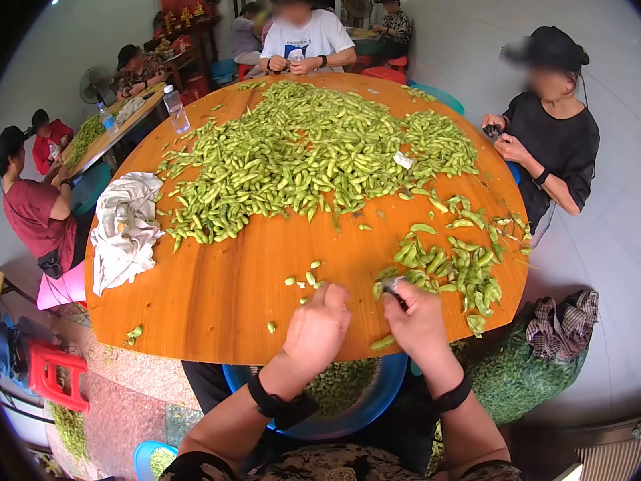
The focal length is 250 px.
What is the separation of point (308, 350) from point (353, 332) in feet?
0.304

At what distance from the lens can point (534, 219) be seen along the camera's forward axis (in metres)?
0.690

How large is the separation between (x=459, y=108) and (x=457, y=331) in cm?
166.7

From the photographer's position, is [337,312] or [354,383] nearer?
[337,312]

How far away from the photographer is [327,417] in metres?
0.466

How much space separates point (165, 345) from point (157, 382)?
0.957 m

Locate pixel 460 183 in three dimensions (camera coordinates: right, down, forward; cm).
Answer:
(33.5, -13.9, 51.5)

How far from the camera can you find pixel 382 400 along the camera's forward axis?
440 millimetres

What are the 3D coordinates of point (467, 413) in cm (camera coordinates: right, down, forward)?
(18.6, 22.8, 21.9)

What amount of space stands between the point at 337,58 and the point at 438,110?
547mm

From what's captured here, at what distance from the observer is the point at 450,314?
353 millimetres

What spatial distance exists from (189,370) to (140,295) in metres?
0.197

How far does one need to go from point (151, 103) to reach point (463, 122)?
160.1 cm

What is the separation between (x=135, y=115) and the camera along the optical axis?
3.159 ft

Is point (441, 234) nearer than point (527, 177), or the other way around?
point (441, 234)

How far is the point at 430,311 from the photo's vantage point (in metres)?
0.266

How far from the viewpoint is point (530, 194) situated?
0.638 metres

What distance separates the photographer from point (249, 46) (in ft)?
6.177

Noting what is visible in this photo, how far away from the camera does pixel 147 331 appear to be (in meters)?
0.342

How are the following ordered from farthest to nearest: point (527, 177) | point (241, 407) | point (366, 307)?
point (527, 177) → point (366, 307) → point (241, 407)

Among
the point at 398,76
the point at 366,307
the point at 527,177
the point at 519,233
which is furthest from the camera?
the point at 398,76

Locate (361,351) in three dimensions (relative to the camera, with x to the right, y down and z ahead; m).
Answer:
(0.058, 0.163, 0.334)

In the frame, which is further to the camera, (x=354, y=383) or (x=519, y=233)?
(x=354, y=383)
